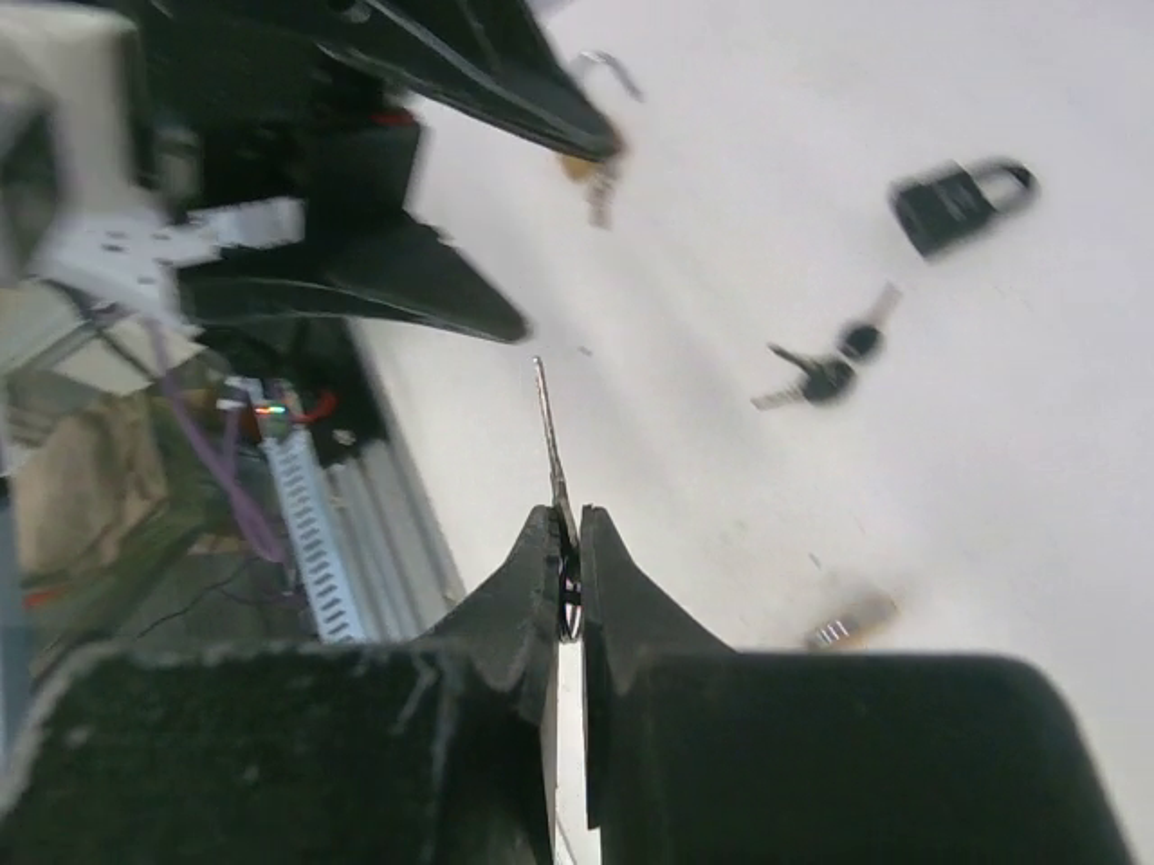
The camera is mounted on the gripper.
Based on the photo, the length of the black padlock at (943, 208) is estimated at 4 in.
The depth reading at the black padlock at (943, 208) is 19 in.
